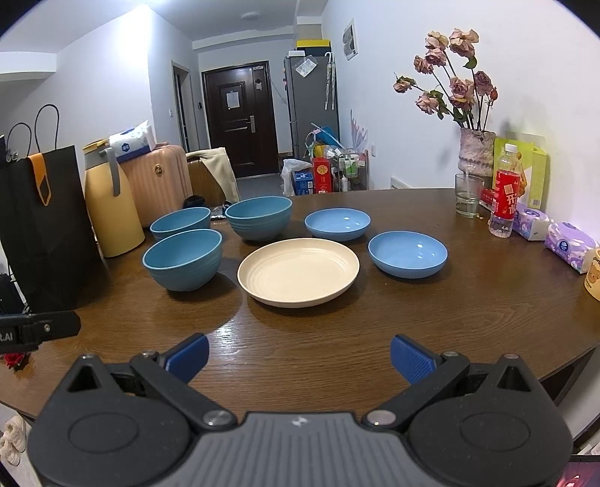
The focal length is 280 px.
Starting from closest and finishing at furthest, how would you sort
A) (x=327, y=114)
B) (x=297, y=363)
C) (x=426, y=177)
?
(x=297, y=363), (x=426, y=177), (x=327, y=114)

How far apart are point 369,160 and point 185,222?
5.950ft

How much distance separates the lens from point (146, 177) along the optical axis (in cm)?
66.8

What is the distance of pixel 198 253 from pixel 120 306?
184 millimetres

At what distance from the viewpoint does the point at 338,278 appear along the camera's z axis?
425 mm

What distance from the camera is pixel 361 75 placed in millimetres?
1831

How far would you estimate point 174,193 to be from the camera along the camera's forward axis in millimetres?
710

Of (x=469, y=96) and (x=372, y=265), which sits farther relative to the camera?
(x=469, y=96)

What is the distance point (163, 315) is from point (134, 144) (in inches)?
20.71

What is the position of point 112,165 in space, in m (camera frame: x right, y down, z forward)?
(-0.436, -0.245, 0.502)

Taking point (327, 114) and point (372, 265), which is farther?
point (327, 114)

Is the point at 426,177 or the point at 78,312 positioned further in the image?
the point at 426,177

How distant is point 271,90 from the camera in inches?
161.12

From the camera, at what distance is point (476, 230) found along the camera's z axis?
1.875 ft

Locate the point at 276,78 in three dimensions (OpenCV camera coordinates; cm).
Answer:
(-42.7, -334.0, 397.4)

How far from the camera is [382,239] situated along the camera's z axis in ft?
1.636

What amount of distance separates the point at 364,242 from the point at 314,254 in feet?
0.397

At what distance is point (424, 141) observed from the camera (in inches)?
46.06

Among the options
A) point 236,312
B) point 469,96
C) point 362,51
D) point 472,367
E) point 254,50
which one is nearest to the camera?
point 472,367

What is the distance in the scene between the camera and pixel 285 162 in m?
2.430

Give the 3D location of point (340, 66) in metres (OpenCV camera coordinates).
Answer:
(0.424, -2.205, 2.377)

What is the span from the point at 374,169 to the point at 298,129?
1440 mm

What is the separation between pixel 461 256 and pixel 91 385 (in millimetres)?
562
